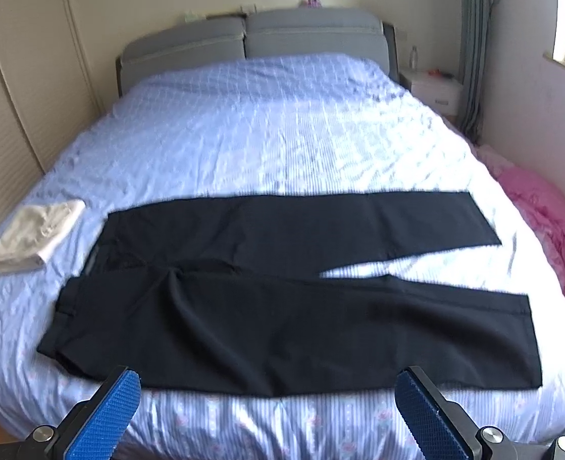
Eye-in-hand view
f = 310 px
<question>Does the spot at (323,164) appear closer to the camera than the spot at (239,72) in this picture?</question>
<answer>Yes.</answer>
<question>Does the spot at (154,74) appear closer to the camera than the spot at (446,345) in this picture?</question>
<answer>No.</answer>
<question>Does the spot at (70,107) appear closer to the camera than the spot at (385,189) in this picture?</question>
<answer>No.</answer>
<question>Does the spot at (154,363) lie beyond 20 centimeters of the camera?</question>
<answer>Yes.</answer>
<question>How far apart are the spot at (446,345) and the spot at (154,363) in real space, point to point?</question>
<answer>44.9 centimeters.</answer>
